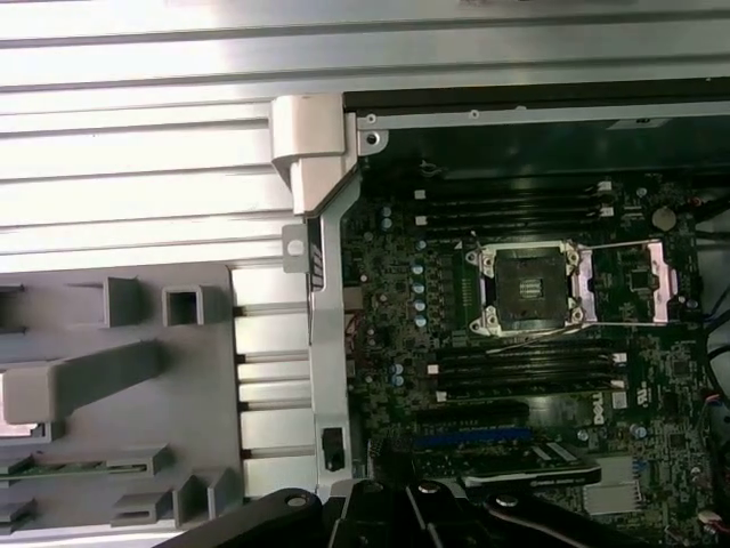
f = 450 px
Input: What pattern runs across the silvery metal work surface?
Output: parallel straight grooves
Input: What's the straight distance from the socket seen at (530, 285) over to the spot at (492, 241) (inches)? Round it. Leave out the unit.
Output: 2
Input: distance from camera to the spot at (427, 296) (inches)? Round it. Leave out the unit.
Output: 14
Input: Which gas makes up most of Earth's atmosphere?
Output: nitrogen
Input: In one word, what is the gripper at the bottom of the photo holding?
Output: Nothing
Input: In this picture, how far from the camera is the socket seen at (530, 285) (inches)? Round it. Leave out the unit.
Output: 14
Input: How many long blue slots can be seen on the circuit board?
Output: one
